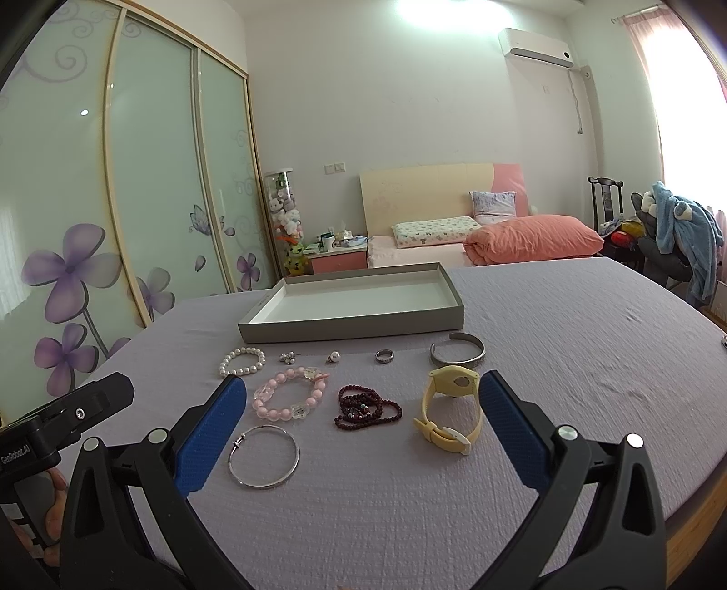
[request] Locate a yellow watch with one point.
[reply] [450, 415]
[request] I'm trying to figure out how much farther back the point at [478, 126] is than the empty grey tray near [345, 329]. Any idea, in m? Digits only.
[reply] 1.622
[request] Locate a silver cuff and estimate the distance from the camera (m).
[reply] [456, 355], 0.305 m
